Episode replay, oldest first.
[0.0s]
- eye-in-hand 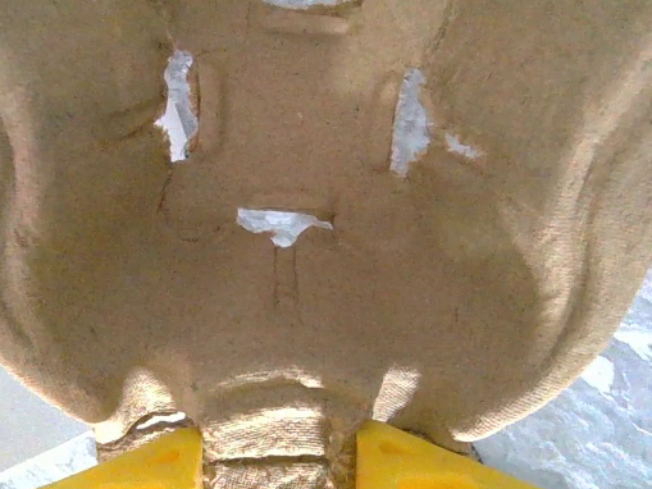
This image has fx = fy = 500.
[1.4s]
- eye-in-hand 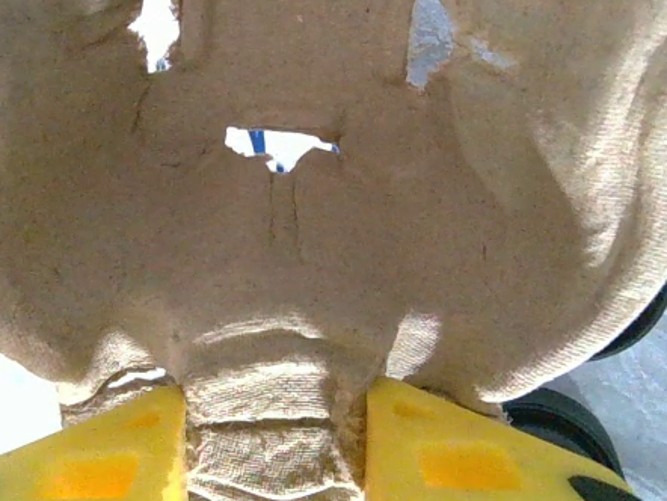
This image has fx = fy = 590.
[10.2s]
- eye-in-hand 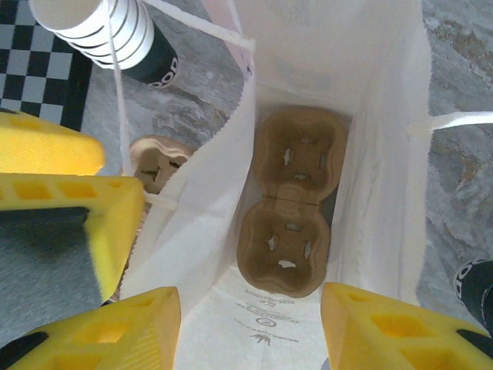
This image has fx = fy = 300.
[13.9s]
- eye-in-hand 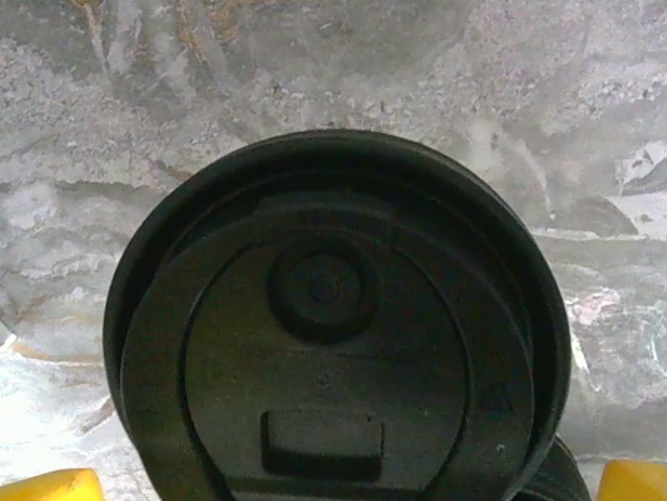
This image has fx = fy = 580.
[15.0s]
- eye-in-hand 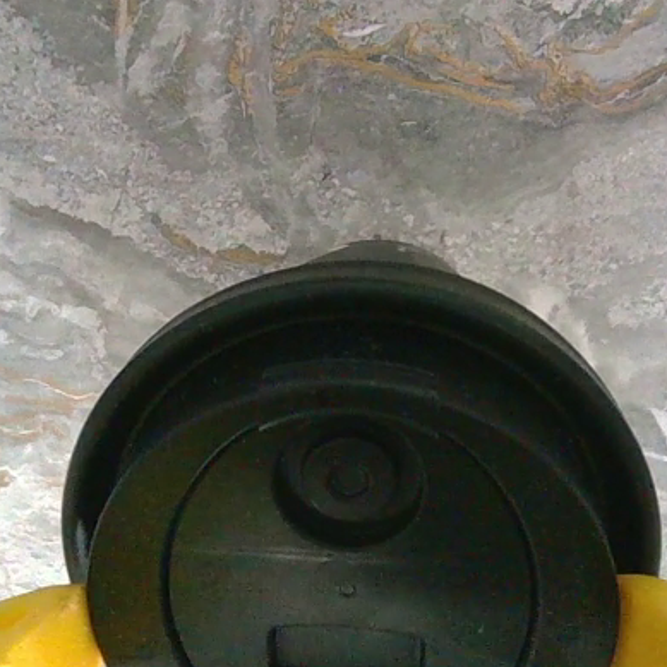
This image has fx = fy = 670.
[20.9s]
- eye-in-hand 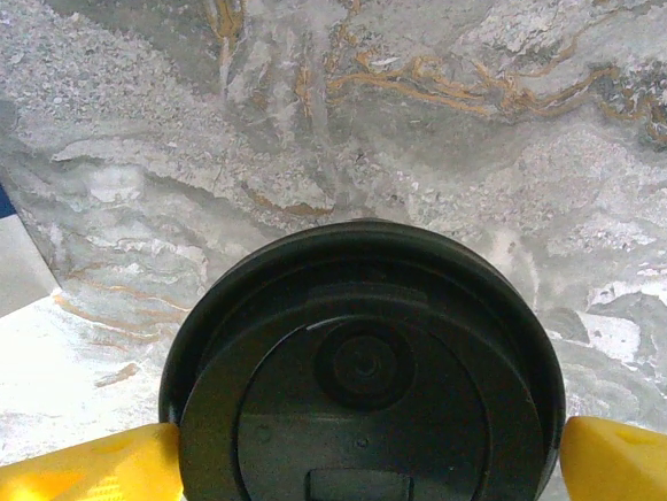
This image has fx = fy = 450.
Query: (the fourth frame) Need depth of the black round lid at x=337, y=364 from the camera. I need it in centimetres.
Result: 9.8 centimetres
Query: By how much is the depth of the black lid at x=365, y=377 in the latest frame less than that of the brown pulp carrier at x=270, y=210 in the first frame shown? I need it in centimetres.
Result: 3.0 centimetres
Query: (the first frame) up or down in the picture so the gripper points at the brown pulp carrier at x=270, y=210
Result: up
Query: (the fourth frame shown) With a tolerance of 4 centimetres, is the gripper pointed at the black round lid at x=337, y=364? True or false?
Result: true
